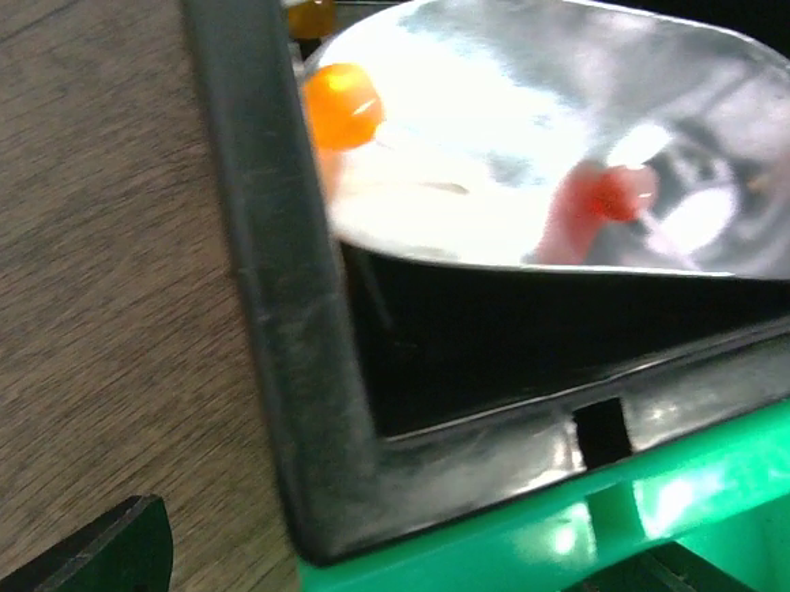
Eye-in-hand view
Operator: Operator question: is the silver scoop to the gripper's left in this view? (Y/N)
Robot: N
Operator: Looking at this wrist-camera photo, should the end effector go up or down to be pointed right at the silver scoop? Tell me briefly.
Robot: Go up.
